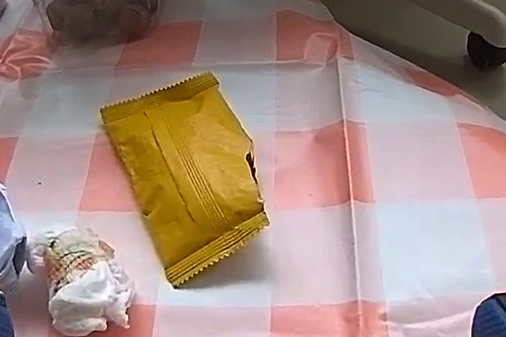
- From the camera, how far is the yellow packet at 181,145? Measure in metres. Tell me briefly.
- In camera coordinates, the yellow packet at 181,145 has a depth of 0.306 m.
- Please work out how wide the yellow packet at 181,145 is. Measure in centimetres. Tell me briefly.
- Side to side, the width of the yellow packet at 181,145 is about 6.7 cm.
